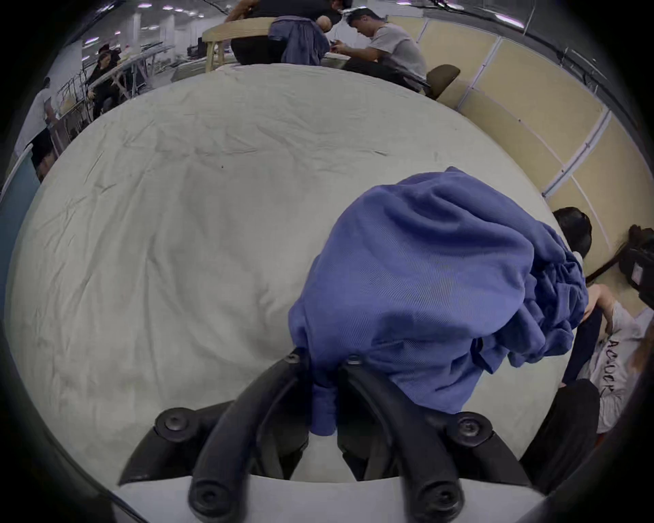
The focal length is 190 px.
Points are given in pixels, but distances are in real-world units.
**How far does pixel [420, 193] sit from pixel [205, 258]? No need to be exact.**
About 0.13 metres.

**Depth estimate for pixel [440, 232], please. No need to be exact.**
About 0.09 metres.

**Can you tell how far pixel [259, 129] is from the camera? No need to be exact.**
About 0.18 metres.

